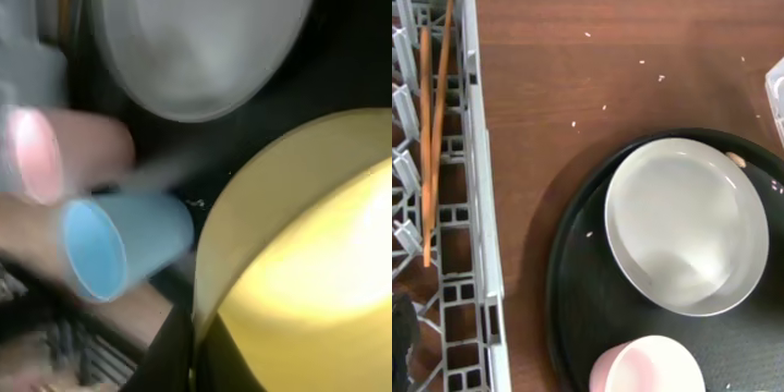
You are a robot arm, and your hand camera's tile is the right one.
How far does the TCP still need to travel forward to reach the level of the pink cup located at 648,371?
~120mm.
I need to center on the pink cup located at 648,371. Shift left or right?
Right.
